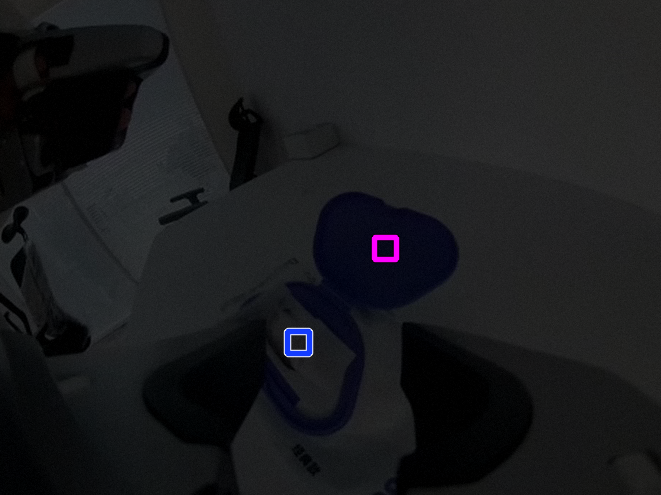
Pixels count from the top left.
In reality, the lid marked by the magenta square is 0.069 m wide.
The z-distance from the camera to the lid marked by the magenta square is 0.141 m.
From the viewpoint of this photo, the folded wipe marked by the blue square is 0.124 m away.
